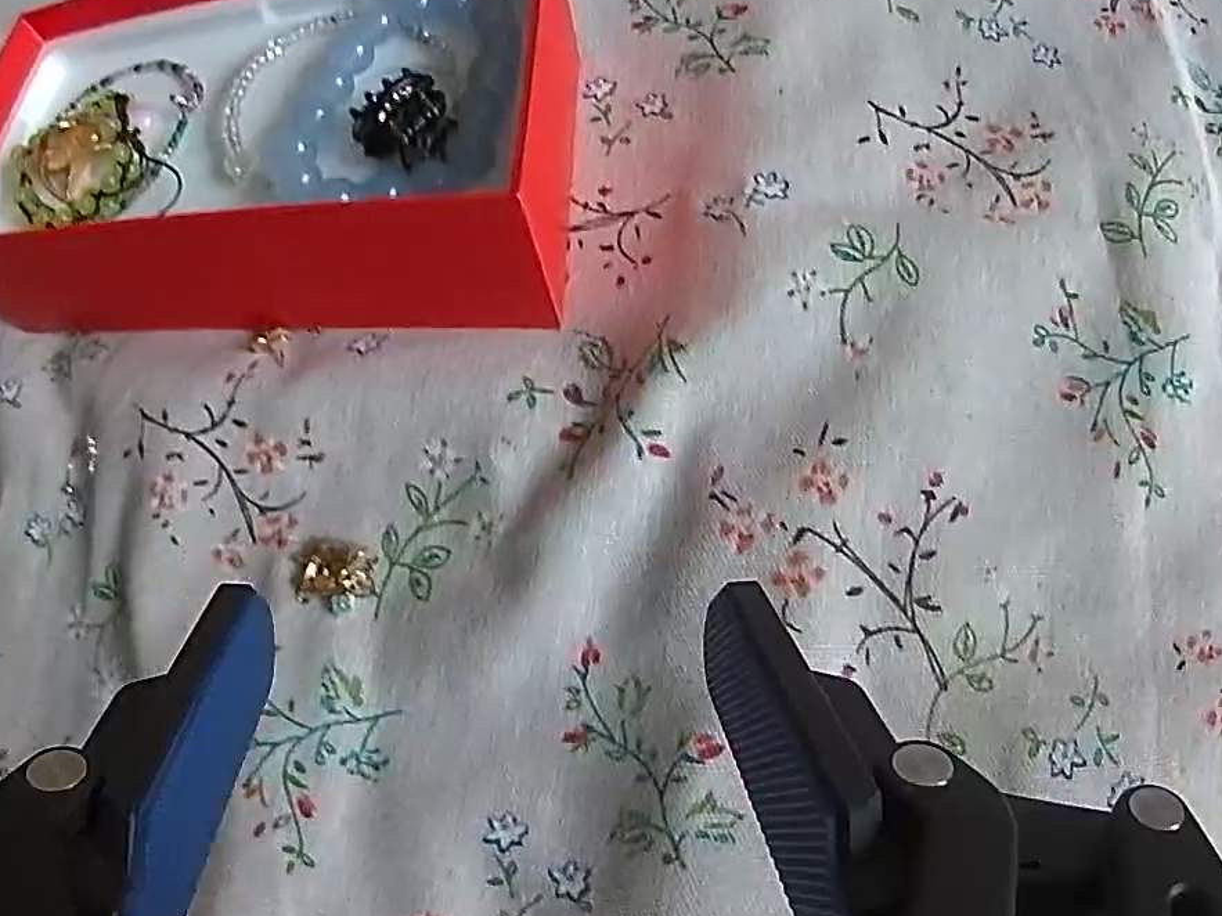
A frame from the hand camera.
At which pixel can you see the black clip, and how far away, in mm? If it isn't there, say "NOT_FOUND". Answer: (404,116), 190 mm
Where in the image can you see a gold charm? If it isn't there, say "NOT_FOUND". Answer: (335,570)
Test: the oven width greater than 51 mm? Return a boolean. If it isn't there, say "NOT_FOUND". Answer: NOT_FOUND
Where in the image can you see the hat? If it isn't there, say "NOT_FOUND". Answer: NOT_FOUND
